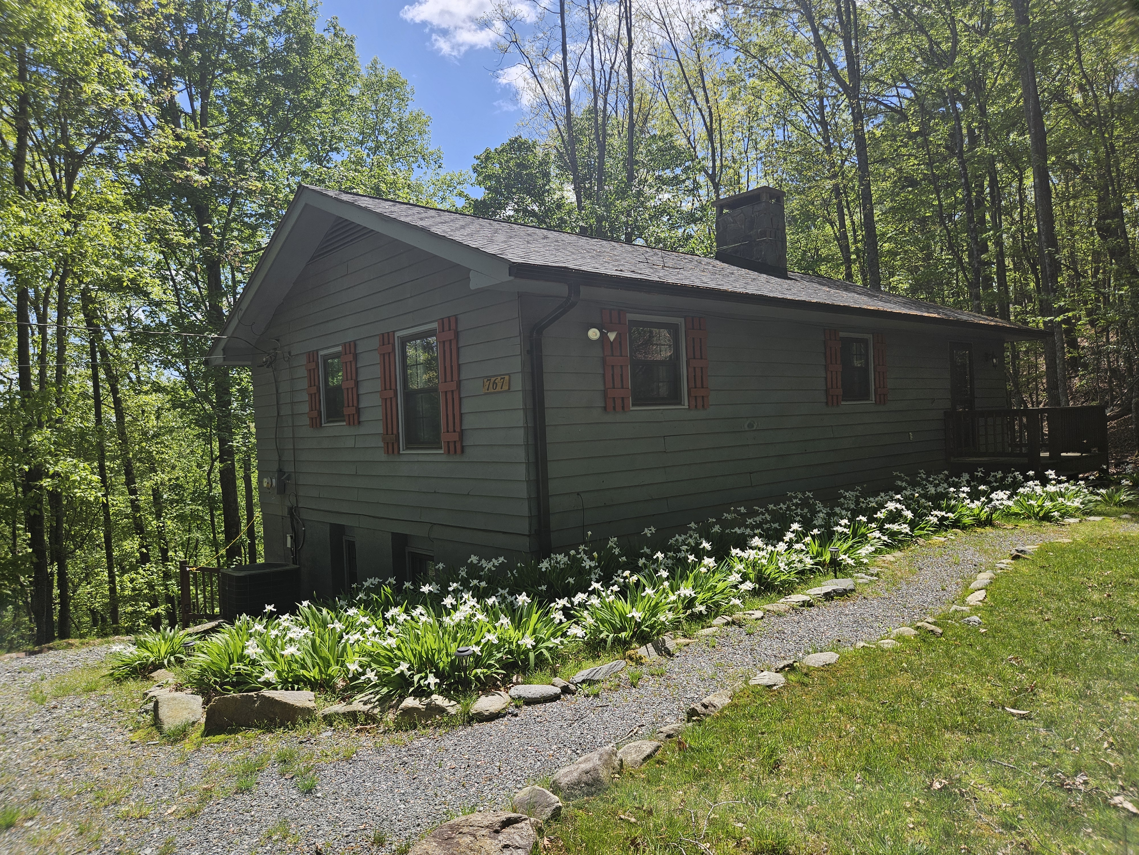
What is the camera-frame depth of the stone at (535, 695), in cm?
450.0
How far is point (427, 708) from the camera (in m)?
4.247
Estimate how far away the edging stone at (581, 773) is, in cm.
338.9
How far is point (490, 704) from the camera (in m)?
4.228
